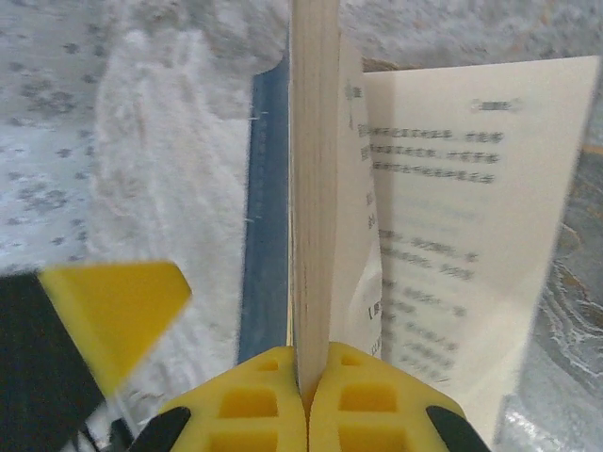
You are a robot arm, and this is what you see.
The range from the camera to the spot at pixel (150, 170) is 29 cm.
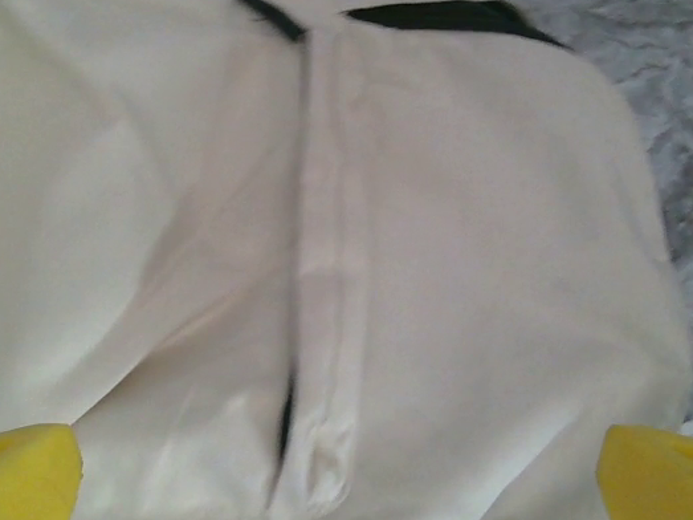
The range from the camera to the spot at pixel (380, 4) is 31 cm.
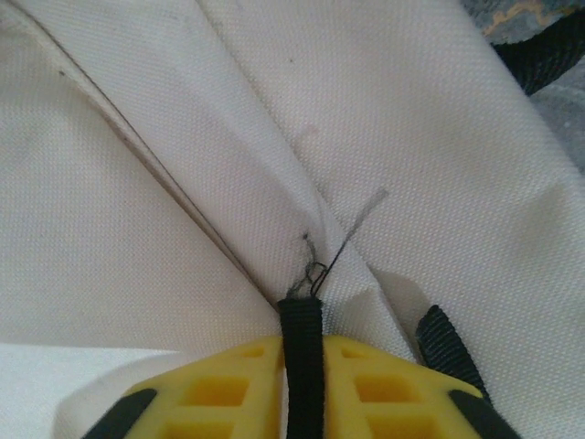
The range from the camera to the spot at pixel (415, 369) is 7 cm.
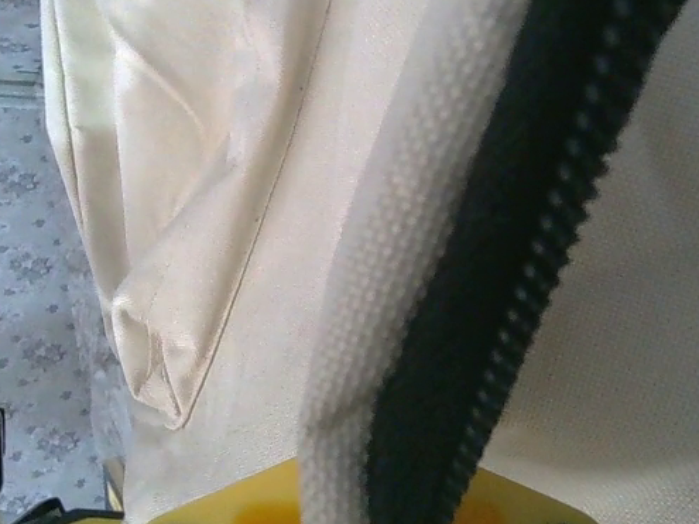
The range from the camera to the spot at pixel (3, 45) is 65 cm.
